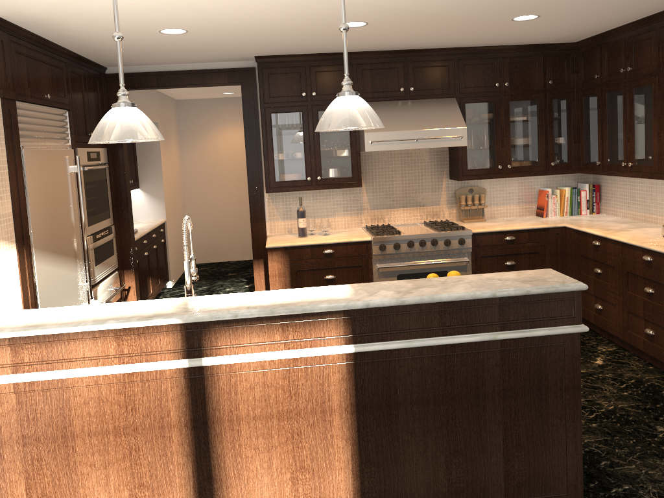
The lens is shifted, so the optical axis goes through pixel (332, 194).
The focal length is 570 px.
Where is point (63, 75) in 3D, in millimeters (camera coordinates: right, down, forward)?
(-2027, -902, 4327)

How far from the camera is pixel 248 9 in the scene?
11.4 feet

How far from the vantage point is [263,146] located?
5.28m

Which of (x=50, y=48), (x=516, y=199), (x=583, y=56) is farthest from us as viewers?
(x=516, y=199)

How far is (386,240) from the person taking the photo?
16.6ft

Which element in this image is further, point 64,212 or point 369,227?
point 369,227

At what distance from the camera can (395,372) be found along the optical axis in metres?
2.43

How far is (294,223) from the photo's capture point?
18.5 feet

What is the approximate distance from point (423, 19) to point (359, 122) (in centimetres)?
190

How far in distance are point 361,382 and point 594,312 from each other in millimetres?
3277

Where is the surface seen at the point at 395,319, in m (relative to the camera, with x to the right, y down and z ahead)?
(0.27, 0.52, 2.41)

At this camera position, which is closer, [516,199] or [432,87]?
[432,87]

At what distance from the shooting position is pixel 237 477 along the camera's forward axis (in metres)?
2.40

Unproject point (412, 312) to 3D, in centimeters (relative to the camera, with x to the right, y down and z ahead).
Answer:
(34, 50, 241)

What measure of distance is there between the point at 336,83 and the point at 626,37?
96.8 inches

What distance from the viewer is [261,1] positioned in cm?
330

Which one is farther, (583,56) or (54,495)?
(583,56)

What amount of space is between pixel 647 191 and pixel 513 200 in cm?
123

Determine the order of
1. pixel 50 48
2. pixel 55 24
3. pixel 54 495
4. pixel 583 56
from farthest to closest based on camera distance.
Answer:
pixel 583 56 > pixel 50 48 > pixel 55 24 > pixel 54 495

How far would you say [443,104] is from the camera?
17.5 ft

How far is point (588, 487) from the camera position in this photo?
9.21 feet

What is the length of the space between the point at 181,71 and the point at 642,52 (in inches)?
157

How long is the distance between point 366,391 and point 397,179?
137 inches
